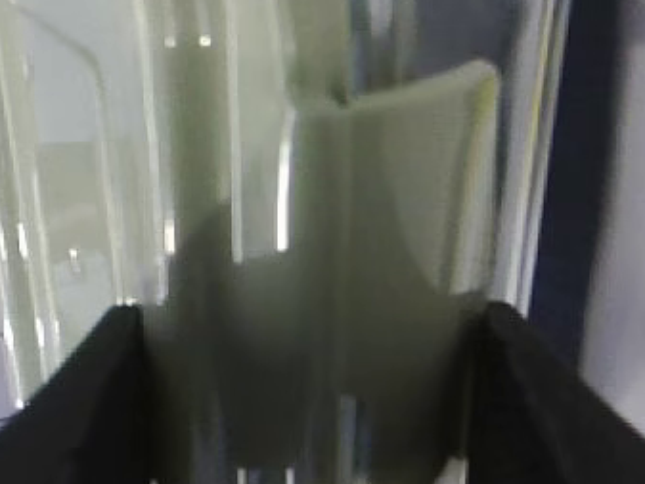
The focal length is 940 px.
The range from the camera to point (462, 483) is 119 mm.
Looking through the camera, point (291, 110) is about 86 mm away.
From the camera's viewpoint, the farther of point (588, 16) and point (165, 23) is point (588, 16).
Point (559, 220) has a depth from the camera of 342 mm.
Judging by eye, point (544, 303) is 350 mm from the camera.
From the lens, point (291, 465) is about 103 mm away.
Straight-line distance, point (165, 23) to point (559, 220): 272 mm.
